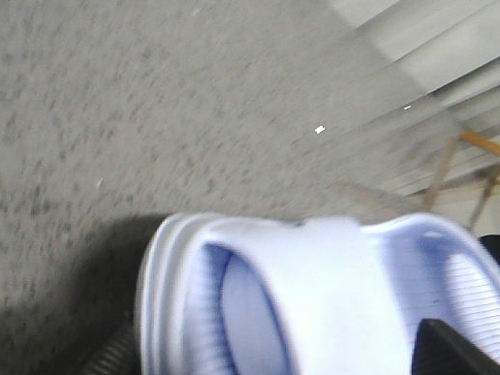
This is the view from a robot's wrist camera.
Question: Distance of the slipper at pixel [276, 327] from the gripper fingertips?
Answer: 29 mm

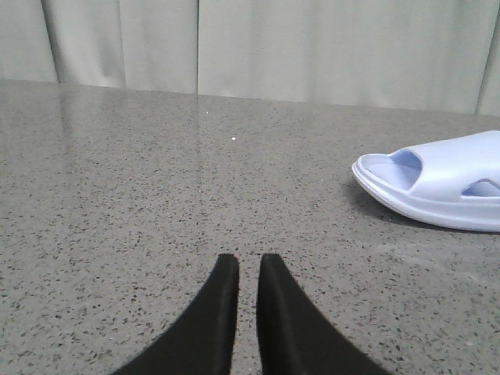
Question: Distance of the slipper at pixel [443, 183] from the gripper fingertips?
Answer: 226 mm

